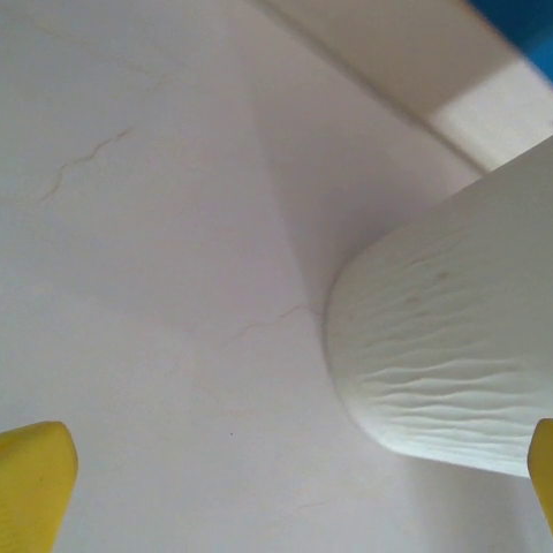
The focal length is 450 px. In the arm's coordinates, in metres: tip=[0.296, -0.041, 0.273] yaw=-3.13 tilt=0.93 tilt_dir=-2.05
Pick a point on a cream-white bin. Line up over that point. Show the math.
Cream-white bin: pixel (468, 333)
Where the gripper would land: (93, 439)
Gap right in the picture ≈ 0.181 m
Gap up in the picture ≈ 0.059 m
Picture right, in the arm's axes = (cos(yaw), sin(yaw)) = (cos(-3.13), sin(-3.13)) = (-1.000, -0.012)
Picture up, in the arm's axes = (-sin(yaw), cos(yaw)) = (0.012, -1.000)
Move = gap right × picture right + gap up × picture up = 0.181 × (-1.000, -0.012) + 0.059 × (0.012, -1.000) = (-0.180, -0.061) m
New position = tip + move = (0.296, -0.041) + (-0.180, -0.061) = (0.116, -0.102) m
Length of the move = √((-0.180)² + (-0.061)²) = 0.190 m
Already lined up (within 0.02 m)? 0.190 ≥ 0.02, so no
